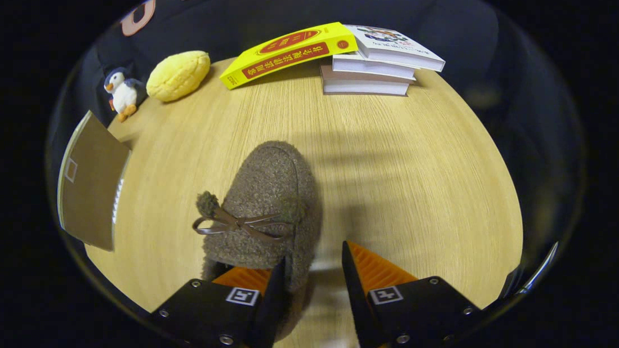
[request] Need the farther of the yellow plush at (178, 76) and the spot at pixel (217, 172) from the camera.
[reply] the yellow plush at (178, 76)
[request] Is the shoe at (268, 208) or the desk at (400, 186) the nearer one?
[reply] the shoe
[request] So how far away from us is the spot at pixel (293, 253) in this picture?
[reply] 119 mm
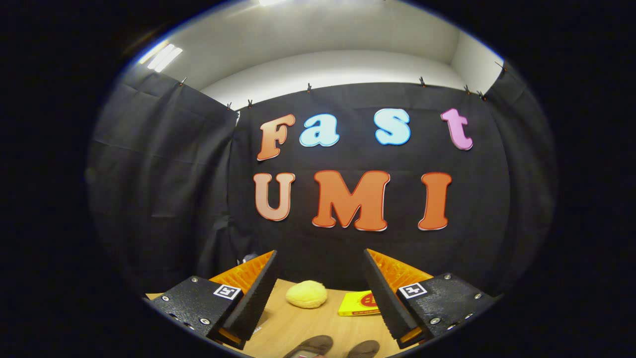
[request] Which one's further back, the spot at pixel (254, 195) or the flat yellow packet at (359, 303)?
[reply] the spot at pixel (254, 195)
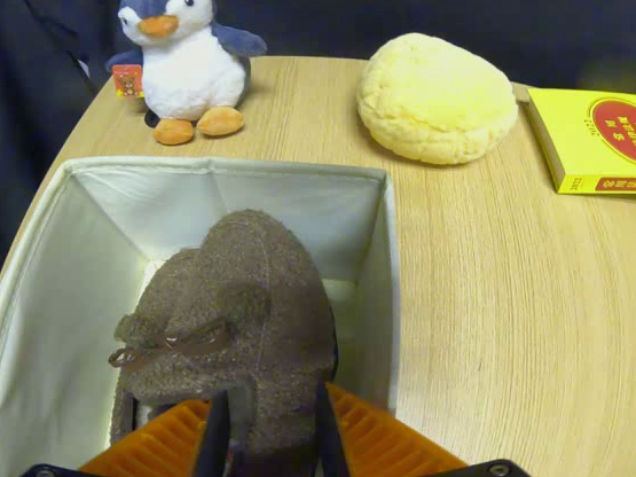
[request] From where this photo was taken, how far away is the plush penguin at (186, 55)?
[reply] 323 mm
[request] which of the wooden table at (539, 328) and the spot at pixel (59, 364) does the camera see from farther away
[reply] the wooden table at (539, 328)
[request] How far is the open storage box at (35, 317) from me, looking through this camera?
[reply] 165 mm
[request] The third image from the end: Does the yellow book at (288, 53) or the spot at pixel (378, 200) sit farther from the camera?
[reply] the yellow book at (288, 53)
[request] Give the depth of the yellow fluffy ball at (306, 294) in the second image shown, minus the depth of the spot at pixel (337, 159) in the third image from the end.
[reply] 274 mm
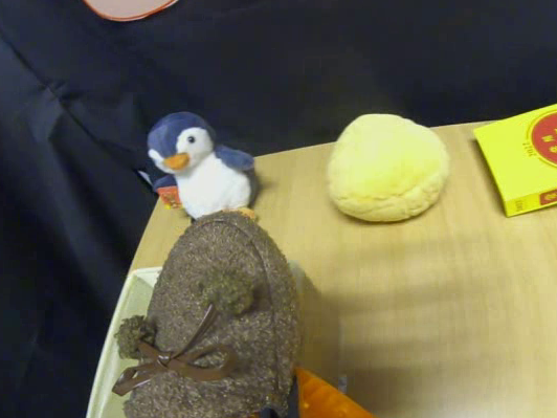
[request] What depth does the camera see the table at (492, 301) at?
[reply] 339 mm
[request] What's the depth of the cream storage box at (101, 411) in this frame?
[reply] 241 mm
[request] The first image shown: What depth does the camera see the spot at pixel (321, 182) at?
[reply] 211 mm
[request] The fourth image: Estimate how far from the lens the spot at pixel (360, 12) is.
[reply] 489 mm
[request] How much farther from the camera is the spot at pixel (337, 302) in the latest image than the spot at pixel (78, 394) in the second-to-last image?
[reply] 212 mm
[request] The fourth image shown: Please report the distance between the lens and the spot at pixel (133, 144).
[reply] 856 mm
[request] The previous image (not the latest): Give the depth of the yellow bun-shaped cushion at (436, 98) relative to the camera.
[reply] 312 mm
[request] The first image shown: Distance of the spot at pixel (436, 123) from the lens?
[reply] 242 mm
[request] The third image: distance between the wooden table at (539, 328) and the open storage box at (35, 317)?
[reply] 405 mm
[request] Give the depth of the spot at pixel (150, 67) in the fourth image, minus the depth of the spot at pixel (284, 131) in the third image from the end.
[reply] -358 mm
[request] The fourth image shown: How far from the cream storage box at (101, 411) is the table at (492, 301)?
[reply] 449 mm
